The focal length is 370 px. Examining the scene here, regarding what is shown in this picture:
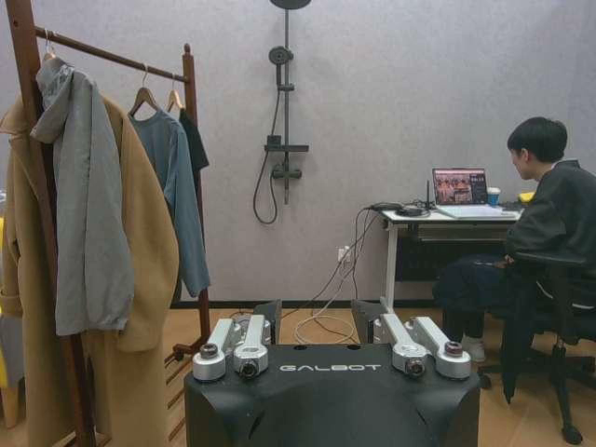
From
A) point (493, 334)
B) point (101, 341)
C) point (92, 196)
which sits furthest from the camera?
point (493, 334)

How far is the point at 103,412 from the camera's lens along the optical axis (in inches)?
41.85

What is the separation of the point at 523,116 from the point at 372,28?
3.658ft

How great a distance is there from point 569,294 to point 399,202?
1.221 m

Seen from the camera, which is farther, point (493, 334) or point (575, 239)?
point (493, 334)

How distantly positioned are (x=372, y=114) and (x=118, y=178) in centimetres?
182.0

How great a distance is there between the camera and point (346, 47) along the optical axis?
88.37 inches

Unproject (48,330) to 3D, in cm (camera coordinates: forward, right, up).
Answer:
(106.5, -73.9, -29.6)

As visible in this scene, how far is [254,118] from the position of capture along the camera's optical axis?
2320 millimetres

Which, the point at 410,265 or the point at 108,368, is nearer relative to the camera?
the point at 108,368

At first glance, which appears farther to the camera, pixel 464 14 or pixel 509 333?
pixel 464 14

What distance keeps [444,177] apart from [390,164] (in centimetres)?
35.9

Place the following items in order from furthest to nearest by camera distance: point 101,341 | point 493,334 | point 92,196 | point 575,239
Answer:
point 493,334, point 575,239, point 101,341, point 92,196

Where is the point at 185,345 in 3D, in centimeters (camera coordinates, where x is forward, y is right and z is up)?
(211.4, -66.3, -67.0)

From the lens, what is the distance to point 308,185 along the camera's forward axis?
2416 mm

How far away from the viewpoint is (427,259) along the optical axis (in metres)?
2.319

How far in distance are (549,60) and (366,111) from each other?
3.905 feet

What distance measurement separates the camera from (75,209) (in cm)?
84.7

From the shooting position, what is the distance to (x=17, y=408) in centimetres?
152.6

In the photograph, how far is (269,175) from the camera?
2.391m

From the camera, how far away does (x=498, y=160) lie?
240.9 centimetres

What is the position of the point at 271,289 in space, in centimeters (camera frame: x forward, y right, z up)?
(255.8, -20.1, -41.8)

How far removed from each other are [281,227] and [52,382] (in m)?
1.585
